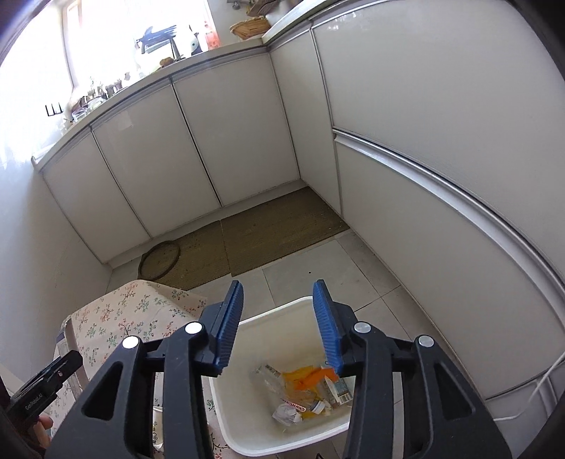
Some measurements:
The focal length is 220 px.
<question>If I'm looking through this camera, how far away is the spot at pixel x=305, y=167?</question>
<answer>0.920 metres</answer>
<question>The spot at pixel x=402, y=167 closer than the spot at pixel x=116, y=126? Write 1 for yes and 0 for no.</question>
<answer>1</answer>
<question>Order the spot at pixel x=364, y=202 and the spot at pixel x=308, y=249 by distance to the camera: which is closest?</question>
<answer>The spot at pixel x=364, y=202</answer>
